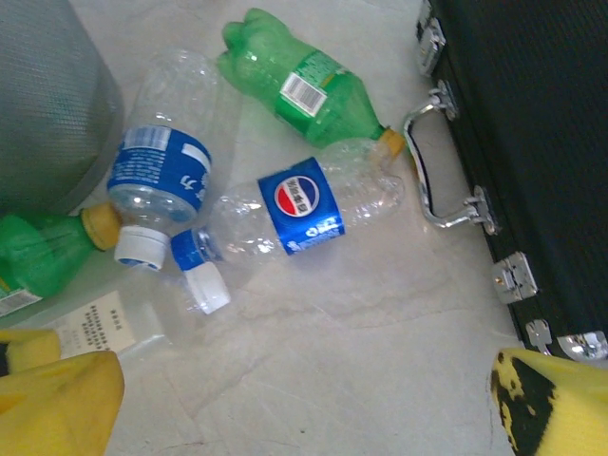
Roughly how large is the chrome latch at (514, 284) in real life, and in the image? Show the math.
Actual size ~ 2.7 cm
Endpoints: (505, 258), (520, 299)
Size in the image = sqrt((520 - 505)**2 + (299 - 258)**2) = 44 px
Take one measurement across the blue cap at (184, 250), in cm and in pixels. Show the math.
Actual size ~ 1.7 cm
Endpoints: (174, 255), (197, 246)
Size in the image = sqrt((197 - 174)**2 + (255 - 246)**2) = 25 px
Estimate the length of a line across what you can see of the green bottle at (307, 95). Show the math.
Actual size ~ 5.7 cm
Endpoints: (288, 122), (334, 60)
Size in the image = sqrt((334 - 288)**2 + (122 - 60)**2) = 77 px
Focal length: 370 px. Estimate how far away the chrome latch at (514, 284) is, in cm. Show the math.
Distance = focal length * actual size / size in the image = 370 * 2.7 / 44 = 22.7 cm
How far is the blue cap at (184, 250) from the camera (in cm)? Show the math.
Distance = focal length * actual size / size in the image = 370 * 1.7 / 25 = 25.2 cm
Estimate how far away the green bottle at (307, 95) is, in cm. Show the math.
Distance = focal length * actual size / size in the image = 370 * 5.7 / 77 = 27.4 cm
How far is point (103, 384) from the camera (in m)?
0.09
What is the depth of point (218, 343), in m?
0.26
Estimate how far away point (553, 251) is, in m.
0.21
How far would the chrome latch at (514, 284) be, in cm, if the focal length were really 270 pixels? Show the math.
Distance = focal length * actual size / size in the image = 270 * 2.7 / 44 = 16.6 cm
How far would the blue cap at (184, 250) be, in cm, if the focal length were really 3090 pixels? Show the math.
Distance = focal length * actual size / size in the image = 3090 * 1.7 / 25 = 210.1 cm
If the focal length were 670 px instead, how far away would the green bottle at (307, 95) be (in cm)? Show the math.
Distance = focal length * actual size / size in the image = 670 * 5.7 / 77 = 49.6 cm
